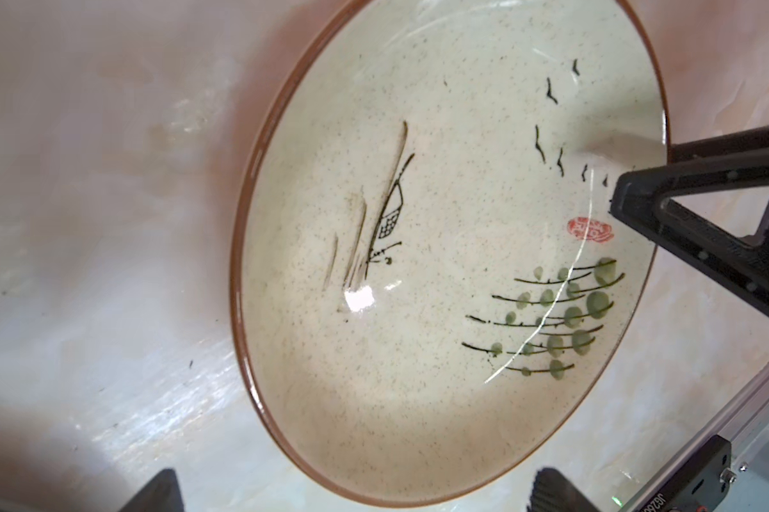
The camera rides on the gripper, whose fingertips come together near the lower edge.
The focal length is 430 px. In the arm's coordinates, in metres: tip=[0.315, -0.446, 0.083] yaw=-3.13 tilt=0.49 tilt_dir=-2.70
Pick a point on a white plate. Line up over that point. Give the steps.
White plate: pixel (464, 116)
Spot straight below the gripper: (286, 374)
Offset right in the image: about 0.072 m
Offset up in the image: about 0.074 m
Image right, in the arm's axes = (cos(yaw), sin(yaw)) = (cos(-3.13), sin(-3.13)) = (-1.000, -0.012)
Image up, in the arm's axes = (-sin(yaw), cos(yaw)) = (0.012, -1.000)
Move = offset right * image right + offset up * image up = 0.072 * (-1.000, -0.012) + 0.074 * (0.012, -1.000) = (-0.071, -0.075) m
New position = tip + move = (0.315, -0.446) + (-0.071, -0.075) = (0.244, -0.521) m
Distance to move = sqrt((-0.071)^2 + (-0.075)^2) = 0.103 m
Already lined up (within 0.02 m)? 0.103 >= 0.02, so no
